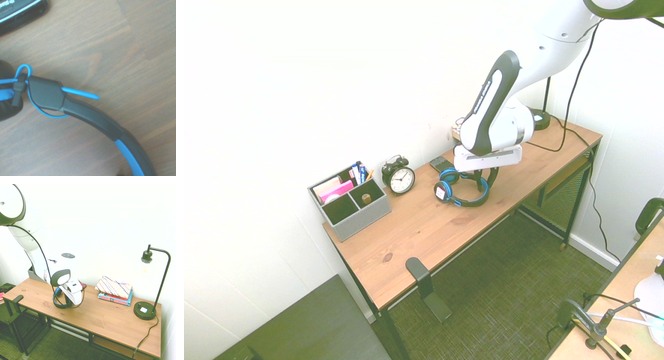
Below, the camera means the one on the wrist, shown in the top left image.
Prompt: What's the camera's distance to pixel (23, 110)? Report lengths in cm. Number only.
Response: 16.2

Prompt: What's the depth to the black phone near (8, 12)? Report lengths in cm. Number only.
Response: 14.4

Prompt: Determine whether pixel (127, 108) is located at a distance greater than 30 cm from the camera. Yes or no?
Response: no

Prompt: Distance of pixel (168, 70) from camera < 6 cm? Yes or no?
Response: no

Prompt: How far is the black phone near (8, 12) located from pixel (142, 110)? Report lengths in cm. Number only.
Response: 11.0

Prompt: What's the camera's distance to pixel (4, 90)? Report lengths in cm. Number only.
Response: 12.0

